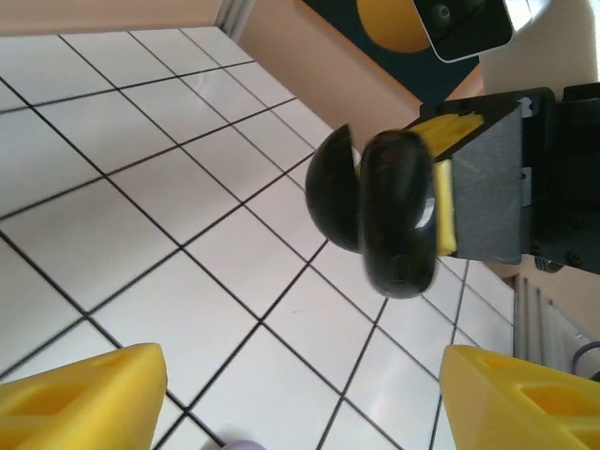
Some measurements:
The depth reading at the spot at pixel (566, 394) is 67 millimeters.
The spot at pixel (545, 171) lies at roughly 143 millimeters from the camera.
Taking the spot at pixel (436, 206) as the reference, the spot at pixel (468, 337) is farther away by 388 millimeters.
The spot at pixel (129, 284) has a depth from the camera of 298 millimeters.
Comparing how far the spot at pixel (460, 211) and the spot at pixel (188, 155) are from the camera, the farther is the spot at pixel (188, 155).
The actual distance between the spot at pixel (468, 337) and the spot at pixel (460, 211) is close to 420 millimeters.
